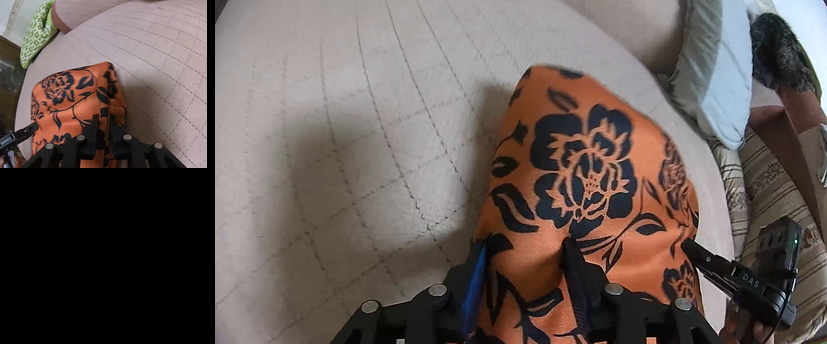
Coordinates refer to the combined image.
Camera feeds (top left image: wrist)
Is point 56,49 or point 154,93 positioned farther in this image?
point 56,49

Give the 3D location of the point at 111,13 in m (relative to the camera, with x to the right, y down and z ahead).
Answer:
(0.033, -0.273, 0.331)

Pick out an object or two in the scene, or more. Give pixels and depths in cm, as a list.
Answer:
- green patterned pillow [37,33]: 53.4 cm

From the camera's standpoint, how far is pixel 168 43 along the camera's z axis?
168mm

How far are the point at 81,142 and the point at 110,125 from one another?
0.037m

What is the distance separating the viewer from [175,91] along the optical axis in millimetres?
134

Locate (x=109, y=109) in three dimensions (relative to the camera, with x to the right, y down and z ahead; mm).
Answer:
(7, 31, 124)

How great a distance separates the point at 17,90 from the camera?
103.9cm

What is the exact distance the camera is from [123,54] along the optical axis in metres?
0.218

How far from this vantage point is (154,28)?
0.199 m

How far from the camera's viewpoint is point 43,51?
2.027 ft

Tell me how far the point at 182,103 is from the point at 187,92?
0.020m

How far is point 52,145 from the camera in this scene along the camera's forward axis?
0.059 m

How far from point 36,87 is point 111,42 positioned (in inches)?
9.02

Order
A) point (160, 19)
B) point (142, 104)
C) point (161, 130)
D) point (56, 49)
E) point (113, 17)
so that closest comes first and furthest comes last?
point (161, 130)
point (142, 104)
point (160, 19)
point (113, 17)
point (56, 49)

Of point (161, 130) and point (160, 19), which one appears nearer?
point (161, 130)

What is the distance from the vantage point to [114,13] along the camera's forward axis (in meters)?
0.320

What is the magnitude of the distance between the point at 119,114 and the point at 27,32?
0.909 metres
